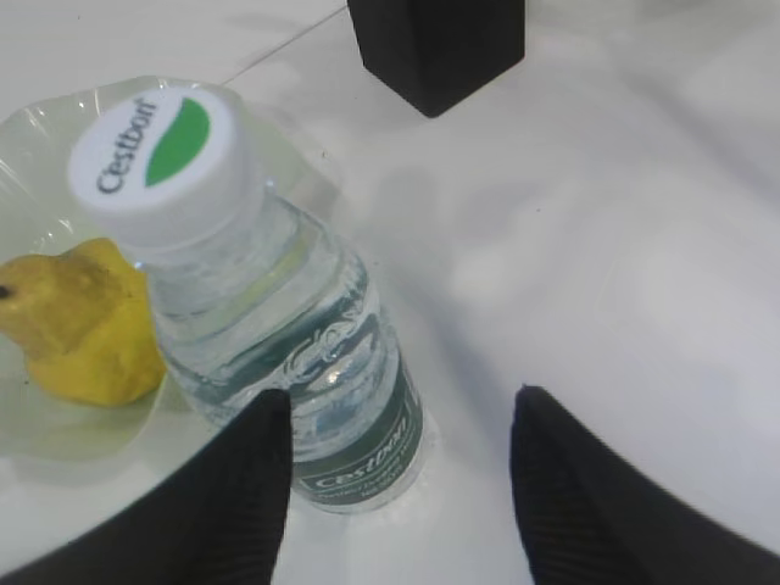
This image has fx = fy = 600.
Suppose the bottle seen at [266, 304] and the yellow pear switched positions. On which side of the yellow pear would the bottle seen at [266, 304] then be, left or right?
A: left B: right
A
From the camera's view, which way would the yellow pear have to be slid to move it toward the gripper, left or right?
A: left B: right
B
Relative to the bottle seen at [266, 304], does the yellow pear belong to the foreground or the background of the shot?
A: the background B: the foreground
A
